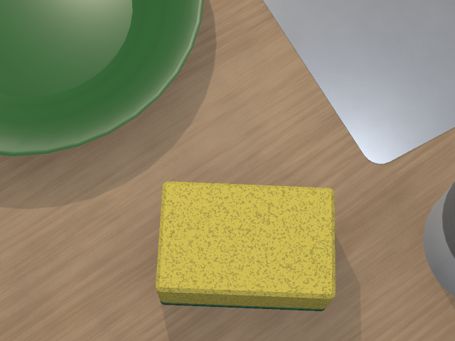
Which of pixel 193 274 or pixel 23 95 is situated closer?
pixel 193 274

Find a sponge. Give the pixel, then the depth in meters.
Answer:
(246, 246), 0.409 meters

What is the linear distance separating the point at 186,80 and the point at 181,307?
14.0cm

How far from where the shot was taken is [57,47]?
1.596 ft

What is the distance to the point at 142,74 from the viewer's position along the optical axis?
46.9 centimetres

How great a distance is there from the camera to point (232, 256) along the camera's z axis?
0.41 meters

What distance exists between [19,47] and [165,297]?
186 millimetres

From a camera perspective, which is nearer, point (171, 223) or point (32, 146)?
point (171, 223)

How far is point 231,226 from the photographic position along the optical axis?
41.2cm

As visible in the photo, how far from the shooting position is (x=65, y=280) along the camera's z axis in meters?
0.44

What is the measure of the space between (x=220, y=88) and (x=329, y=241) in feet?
0.42

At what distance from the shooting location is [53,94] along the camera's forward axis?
47.6 centimetres

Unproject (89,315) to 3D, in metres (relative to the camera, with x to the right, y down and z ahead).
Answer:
(-0.076, 0.080, 0.434)

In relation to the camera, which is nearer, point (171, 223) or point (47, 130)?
point (171, 223)

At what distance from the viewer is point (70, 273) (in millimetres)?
442

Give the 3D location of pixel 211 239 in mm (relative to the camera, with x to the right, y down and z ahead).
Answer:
(-8, 36, 410)

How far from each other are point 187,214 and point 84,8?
165 millimetres

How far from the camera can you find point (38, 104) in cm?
47.1
